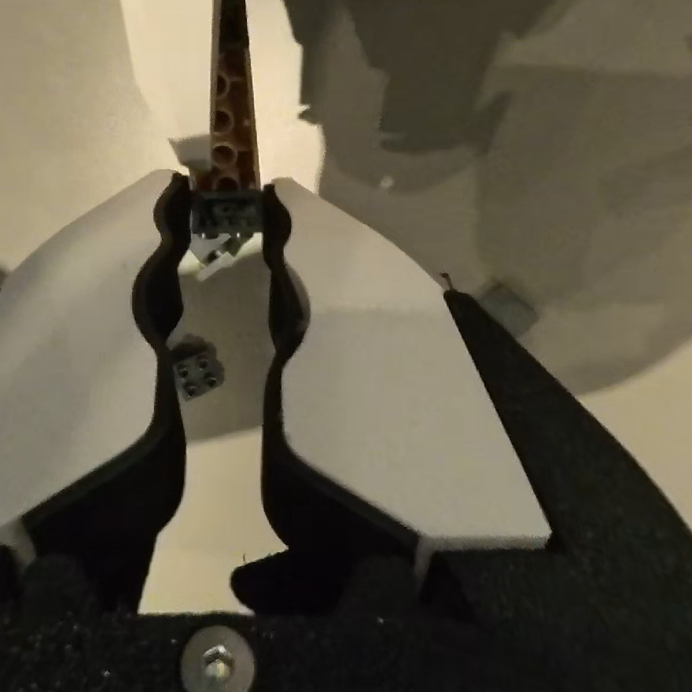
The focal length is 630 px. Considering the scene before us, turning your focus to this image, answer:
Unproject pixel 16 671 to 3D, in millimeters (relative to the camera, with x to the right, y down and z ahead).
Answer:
(-26, 25, 50)

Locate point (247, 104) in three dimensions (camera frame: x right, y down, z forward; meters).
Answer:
(-0.021, -0.051, 0.124)

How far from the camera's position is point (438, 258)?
20.6 centimetres

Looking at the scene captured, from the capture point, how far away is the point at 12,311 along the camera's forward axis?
8.2cm

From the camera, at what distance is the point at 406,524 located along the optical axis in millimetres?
70

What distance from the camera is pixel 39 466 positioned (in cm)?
6.7

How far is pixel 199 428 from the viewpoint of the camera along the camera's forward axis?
259 millimetres

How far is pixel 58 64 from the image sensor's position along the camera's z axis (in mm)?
184

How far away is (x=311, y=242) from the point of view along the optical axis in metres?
0.104

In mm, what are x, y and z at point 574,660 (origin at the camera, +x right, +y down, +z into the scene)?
(18, 25, 64)

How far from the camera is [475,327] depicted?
0.094 metres

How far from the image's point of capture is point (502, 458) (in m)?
0.079
